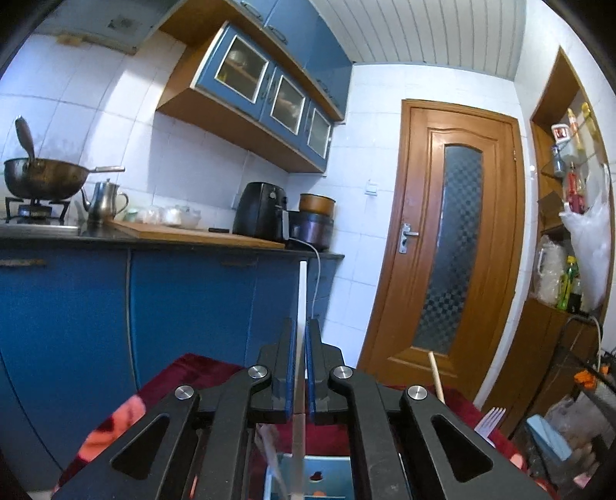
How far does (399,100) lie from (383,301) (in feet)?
4.58

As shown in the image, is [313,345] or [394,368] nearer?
[313,345]

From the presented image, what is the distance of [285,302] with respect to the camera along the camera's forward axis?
3.504ft

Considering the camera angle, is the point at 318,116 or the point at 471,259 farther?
the point at 318,116

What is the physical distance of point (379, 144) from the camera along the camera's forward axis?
4.503 ft

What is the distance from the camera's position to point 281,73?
92.7 centimetres

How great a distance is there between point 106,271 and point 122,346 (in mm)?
192

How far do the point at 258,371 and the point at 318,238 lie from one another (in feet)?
4.27

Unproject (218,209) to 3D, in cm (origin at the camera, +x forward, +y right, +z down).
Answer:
(122.3, -45.9, -29.6)

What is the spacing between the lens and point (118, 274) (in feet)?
1.34

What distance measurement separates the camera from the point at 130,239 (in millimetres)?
406

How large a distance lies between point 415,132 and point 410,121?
92mm

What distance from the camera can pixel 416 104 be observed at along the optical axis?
48.05 inches

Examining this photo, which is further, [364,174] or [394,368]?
[364,174]

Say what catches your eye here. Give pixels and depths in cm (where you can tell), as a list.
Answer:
- wooden door [451,250]: 118.8 cm
- white chopstick [301,292]

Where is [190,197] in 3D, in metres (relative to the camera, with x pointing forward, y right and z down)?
(1.052, -0.553, -0.325)

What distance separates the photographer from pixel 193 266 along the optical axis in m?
0.60

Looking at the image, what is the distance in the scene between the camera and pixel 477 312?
1089 millimetres
